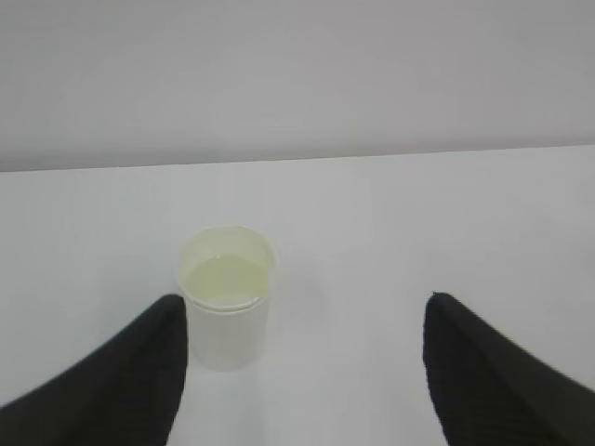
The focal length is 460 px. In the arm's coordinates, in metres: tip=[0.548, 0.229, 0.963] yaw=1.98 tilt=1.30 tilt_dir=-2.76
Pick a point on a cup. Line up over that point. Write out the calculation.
Cup: at (226, 264)
Spot straight below the gripper: below the image
Error right in the image ≈ -0.042 m
Error up in the image ≈ 0.170 m
Image right, in the arm's axes = (cos(yaw), sin(yaw)) = (cos(1.98), sin(1.98)) = (-0.398, 0.917)
Image up, in the arm's axes = (-sin(yaw), cos(yaw)) = (-0.917, -0.398)
Move = error right × image right + error up × image up = -0.042 × (-0.398, 0.917) + 0.170 × (-0.917, -0.398) = (-0.139, -0.106) m
Goal = tip + move = (0.548, 0.229) + (-0.139, -0.106) = (0.409, 0.123) m
Length of the move = √((-0.139)² + (-0.106)²) = 0.175 m
Lined up before moving (within 0.02 m)? 0.175 ≥ 0.02, so no
